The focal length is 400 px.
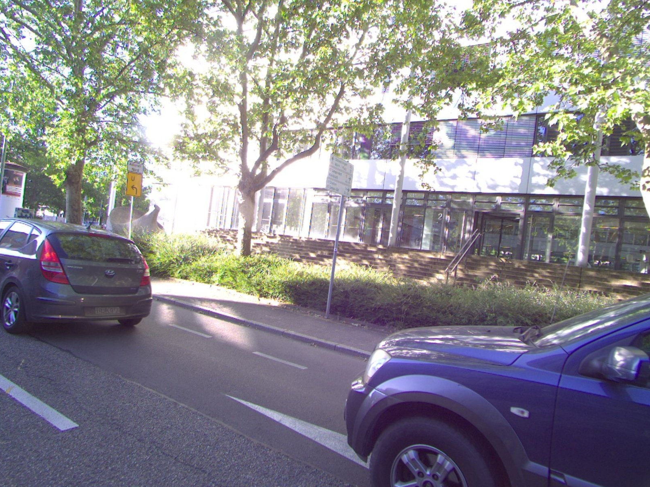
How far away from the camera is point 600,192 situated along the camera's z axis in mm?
17502

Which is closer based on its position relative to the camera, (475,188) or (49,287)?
(49,287)

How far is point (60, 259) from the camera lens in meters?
5.20

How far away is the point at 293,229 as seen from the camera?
30023 millimetres

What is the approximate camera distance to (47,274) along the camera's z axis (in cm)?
500

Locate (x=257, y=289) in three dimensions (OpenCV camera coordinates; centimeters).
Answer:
(-178, 119, 1064)

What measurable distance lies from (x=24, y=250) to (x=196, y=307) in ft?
13.0

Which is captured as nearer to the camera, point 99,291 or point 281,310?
point 99,291

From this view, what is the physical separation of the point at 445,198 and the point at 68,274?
71.9ft

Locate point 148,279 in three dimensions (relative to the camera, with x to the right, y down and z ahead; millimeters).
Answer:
(-2662, 517, 6057)

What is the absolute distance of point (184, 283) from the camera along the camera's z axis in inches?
476

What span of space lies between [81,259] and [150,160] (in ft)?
61.5

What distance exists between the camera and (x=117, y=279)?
563 cm

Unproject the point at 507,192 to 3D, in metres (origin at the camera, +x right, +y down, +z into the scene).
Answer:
(8.90, -2.42, 19.55)

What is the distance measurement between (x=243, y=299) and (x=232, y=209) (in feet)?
67.7

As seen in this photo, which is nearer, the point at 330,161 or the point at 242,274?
the point at 330,161

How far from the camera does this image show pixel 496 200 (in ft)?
79.9

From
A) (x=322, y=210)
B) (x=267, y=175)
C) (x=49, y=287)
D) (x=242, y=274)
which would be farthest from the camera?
(x=322, y=210)

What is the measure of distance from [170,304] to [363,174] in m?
16.4

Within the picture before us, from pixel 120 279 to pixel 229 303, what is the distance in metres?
4.33

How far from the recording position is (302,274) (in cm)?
1061

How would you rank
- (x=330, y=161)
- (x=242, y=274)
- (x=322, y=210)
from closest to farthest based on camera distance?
(x=330, y=161), (x=242, y=274), (x=322, y=210)

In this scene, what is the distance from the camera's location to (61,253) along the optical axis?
519cm
